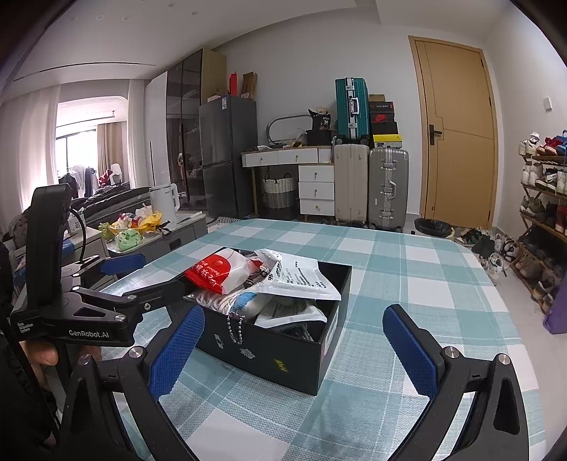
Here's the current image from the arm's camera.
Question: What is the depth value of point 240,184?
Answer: about 2.27 m

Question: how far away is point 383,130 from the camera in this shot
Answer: about 1.59 m

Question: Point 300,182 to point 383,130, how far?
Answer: about 0.91 m

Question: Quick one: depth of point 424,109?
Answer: about 1.58 m

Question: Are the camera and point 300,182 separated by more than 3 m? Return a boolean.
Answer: false

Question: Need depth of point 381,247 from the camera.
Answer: about 0.45 m

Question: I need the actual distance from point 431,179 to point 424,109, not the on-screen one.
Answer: about 0.75 m

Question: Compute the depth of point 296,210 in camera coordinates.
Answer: about 2.22 m

